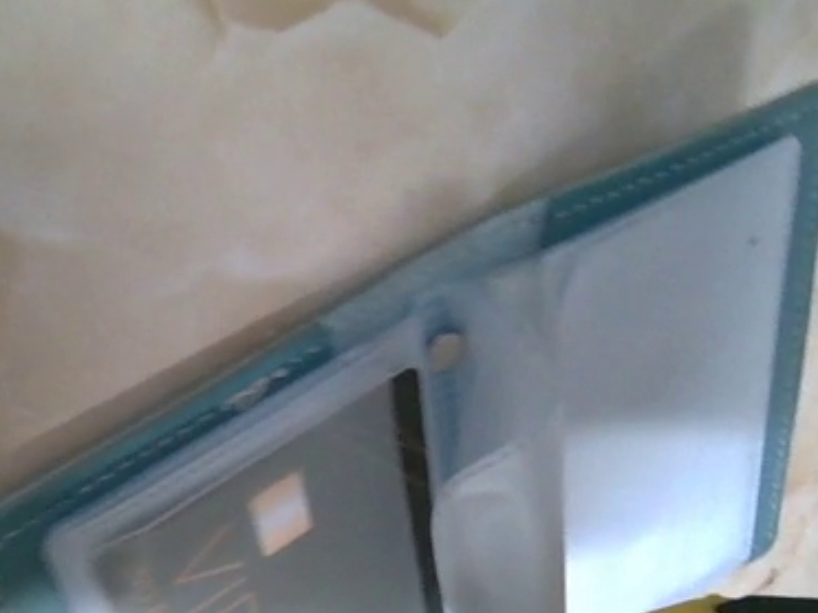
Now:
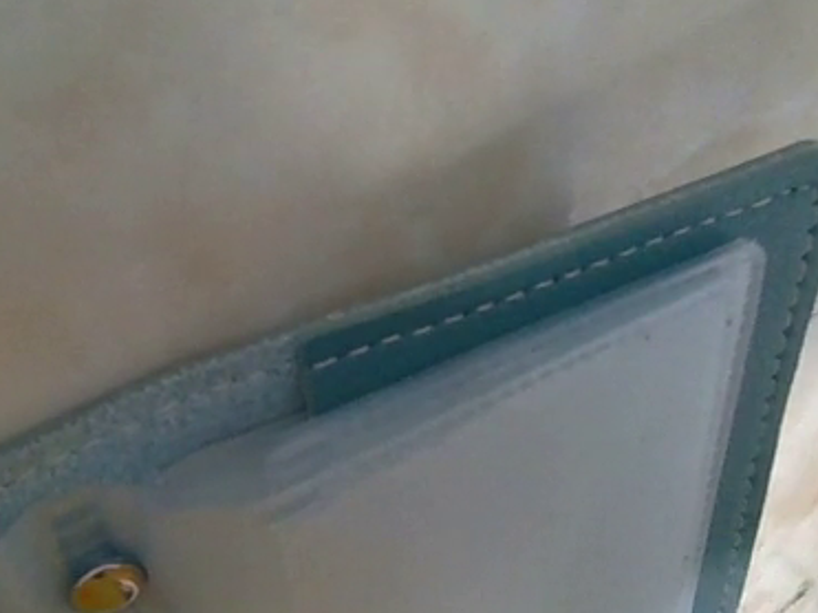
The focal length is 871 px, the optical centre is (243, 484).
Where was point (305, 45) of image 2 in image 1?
[564, 90]
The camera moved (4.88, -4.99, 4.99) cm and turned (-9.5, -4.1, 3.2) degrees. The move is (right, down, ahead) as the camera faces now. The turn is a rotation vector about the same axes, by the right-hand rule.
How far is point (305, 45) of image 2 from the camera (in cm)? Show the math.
In image 1: (564, 90)
Lens distortion: small
Corrected for the turn = (564, 90) rotated by (9.5, 4.1, -3.2) degrees = (644, -139)
Disparity in x = 644 − 305 = 339 px
Pixels from centre = 644 − 243 = 401 px
Depth = (focal length × move right − pixels from centre × move ahead) ÷ disparity = (871 × 4.88 − 401 × 4.99) ÷ 339 = (4250.48 − 2000.99) ÷ 339 = 2249.49 ÷ 339 = 6.6 cm
